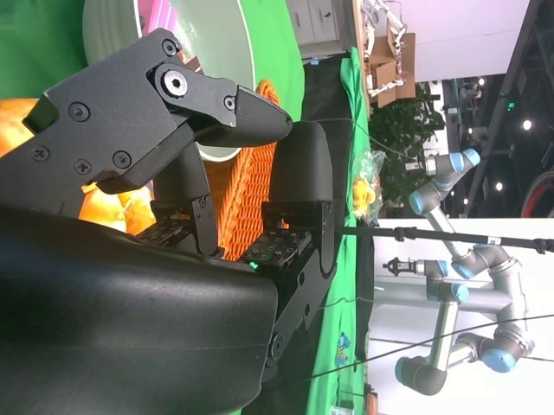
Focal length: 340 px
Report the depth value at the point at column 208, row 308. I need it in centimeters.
7.0 centimeters
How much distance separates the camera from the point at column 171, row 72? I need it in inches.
3.3 inches
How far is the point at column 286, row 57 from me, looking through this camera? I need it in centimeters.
78.4 centimeters
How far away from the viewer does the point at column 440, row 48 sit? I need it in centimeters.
235.8 centimeters
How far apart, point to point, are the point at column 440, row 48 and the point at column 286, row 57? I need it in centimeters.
207.5 centimeters
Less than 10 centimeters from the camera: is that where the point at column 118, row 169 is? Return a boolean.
true
